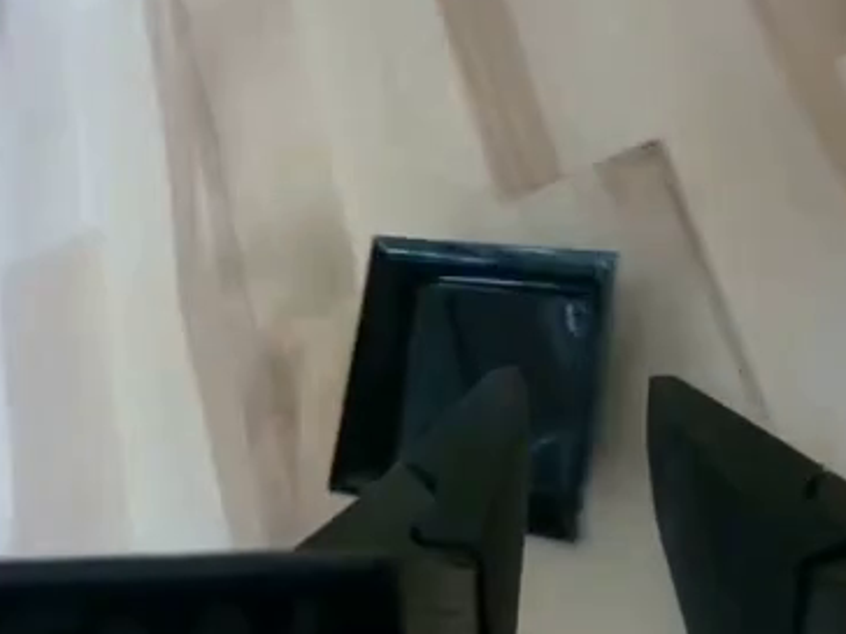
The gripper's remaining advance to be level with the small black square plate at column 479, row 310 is 73 mm.
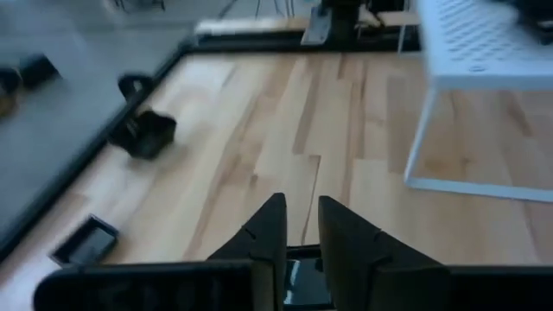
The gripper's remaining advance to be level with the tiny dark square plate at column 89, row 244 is 187 mm.
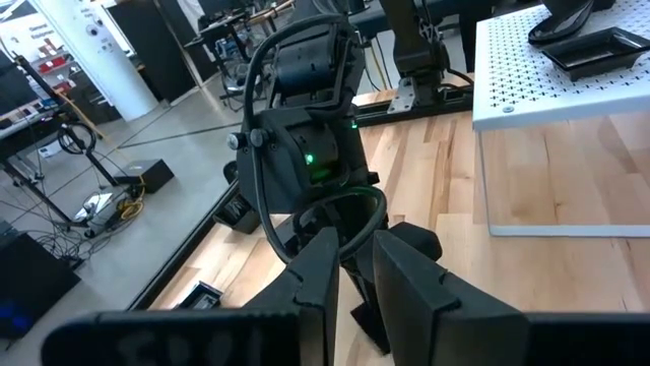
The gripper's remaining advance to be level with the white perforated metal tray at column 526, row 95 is 218 mm.
